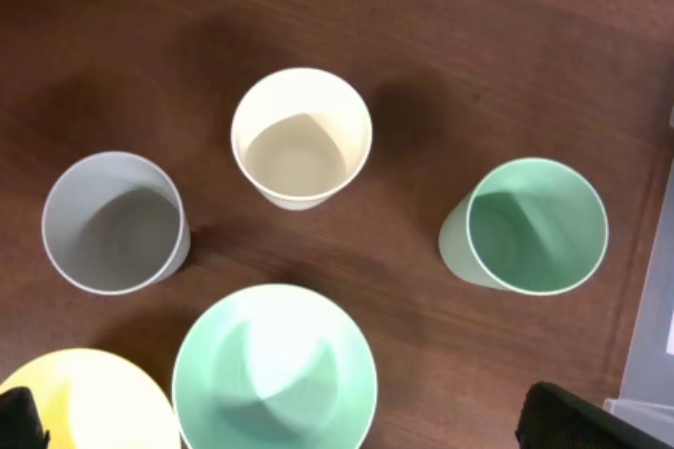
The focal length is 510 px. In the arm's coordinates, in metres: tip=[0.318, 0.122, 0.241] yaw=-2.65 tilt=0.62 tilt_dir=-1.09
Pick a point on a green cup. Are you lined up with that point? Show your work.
Green cup: at (276, 380)
Spot straight below the gripper: (283, 346)
Error right in the picture ≈ -0.004 m
Error up in the picture ≈ -0.023 m
Picture right, in the arm's axes = (cos(yaw), sin(yaw)) = (cos(-2.65), sin(-2.65)) = (-0.882, -0.472)
Picture up, in the arm's axes = (-sin(yaw), cos(yaw)) = (0.472, -0.882)
Move = error right × picture right + error up × picture up = -0.004 × (-0.882, -0.472) + (-0.023) × (0.472, -0.882) = (-0.007, 0.022) m
Goal = tip + move = (0.318, 0.122) + (-0.007, 0.022) = (0.311, 0.144) m
Length of the move = √((-0.007)² + 0.022²) = 0.023 m
Lined up (within 0.02 m)? 0.023 ≥ 0.02, so no
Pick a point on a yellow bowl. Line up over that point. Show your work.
Yellow bowl: at (104, 406)
Spot straight below the gripper: (283, 346)
Error right in the picture ≈ -0.119 m
Error up in the picture ≈ -0.041 m
Picture right, in the arm's axes = (cos(yaw), sin(yaw)) = (cos(-2.65), sin(-2.65)) = (-0.882, -0.472)
Picture up, in the arm's axes = (-sin(yaw), cos(yaw)) = (0.472, -0.882)
Move = error right × picture right + error up × picture up = -0.119 × (-0.882, -0.472) + (-0.041) × (0.472, -0.882) = (0.086, 0.092) m
Goal = tip + move = (0.318, 0.122) + (0.086, 0.092) = (0.404, 0.214) m
Length of the move = √(0.086² + 0.092²) = 0.126 m
Lined up to begin with (within 0.02 m)? 0.126 ≥ 0.02, so no
